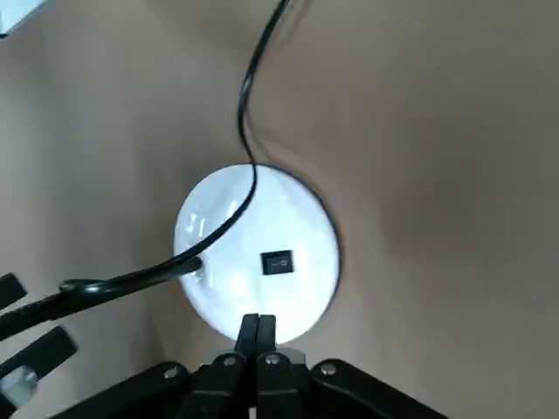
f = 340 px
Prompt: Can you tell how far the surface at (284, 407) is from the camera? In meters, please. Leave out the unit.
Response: 0.079

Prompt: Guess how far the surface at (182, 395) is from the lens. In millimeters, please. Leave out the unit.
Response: 94

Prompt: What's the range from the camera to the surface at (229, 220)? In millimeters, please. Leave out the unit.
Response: 252

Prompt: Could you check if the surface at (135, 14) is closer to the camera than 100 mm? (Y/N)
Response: N

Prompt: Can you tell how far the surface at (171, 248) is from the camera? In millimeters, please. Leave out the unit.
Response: 304

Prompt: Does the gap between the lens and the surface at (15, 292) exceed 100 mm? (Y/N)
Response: Y

